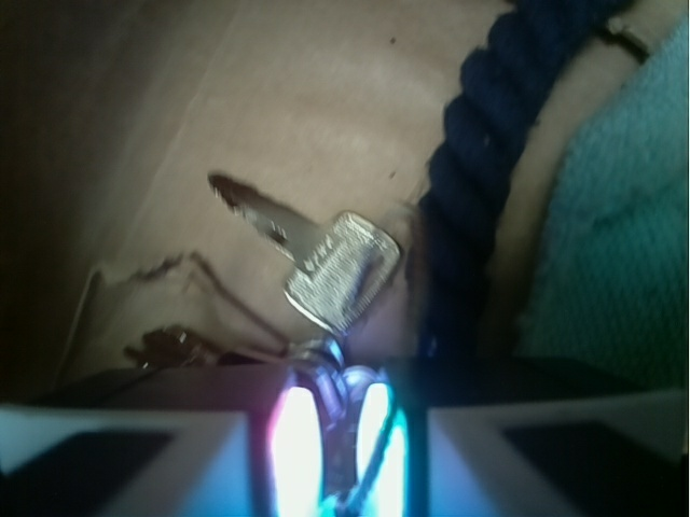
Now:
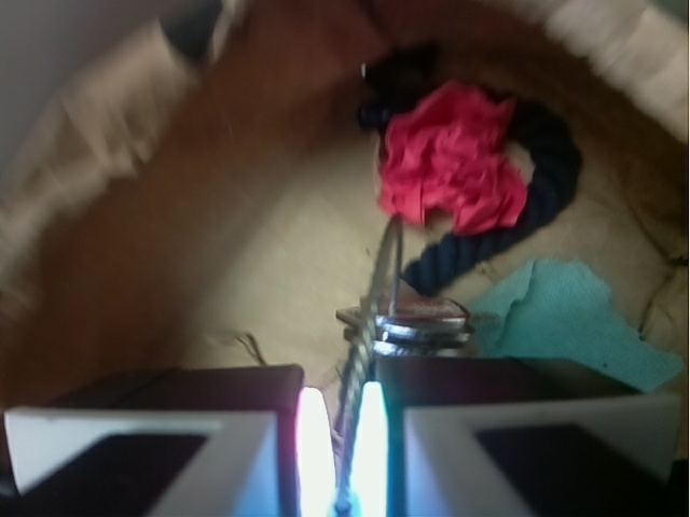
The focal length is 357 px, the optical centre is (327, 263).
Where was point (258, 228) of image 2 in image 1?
[165, 45]
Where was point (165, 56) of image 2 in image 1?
out of view
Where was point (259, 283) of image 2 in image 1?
[189, 151]
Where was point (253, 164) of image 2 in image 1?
out of view
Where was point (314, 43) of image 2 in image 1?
out of view
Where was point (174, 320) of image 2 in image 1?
[36, 259]
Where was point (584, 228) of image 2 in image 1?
out of view
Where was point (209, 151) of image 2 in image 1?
out of view
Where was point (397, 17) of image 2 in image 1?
out of view
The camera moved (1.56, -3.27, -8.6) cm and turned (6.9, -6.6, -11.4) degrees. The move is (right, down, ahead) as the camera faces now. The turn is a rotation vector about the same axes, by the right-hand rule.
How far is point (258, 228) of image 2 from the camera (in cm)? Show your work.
In image 1: (165, 45)
Lens distortion: too large to triangulate
Estimated depth ≈ 18.2 cm
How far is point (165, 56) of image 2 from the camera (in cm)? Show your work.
In image 1: out of view, so can't triangulate
Estimated depth ≈ 8.2 cm
